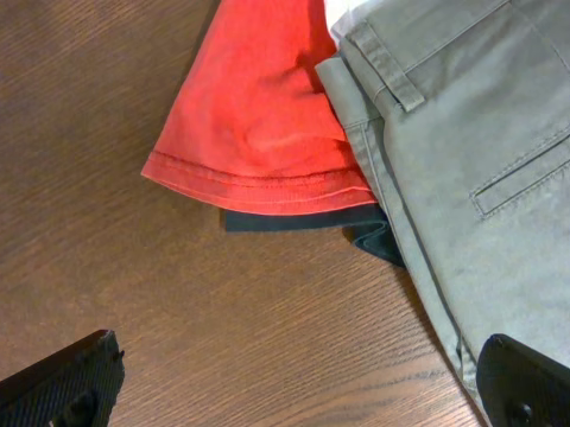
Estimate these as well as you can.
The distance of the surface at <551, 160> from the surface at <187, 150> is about 19 cm.
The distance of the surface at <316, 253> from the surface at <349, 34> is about 12 cm.
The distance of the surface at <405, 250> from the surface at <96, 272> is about 18 cm.
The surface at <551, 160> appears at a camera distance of 18 cm.
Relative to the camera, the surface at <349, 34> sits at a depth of 19 cm.
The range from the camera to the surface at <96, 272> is 23 cm.
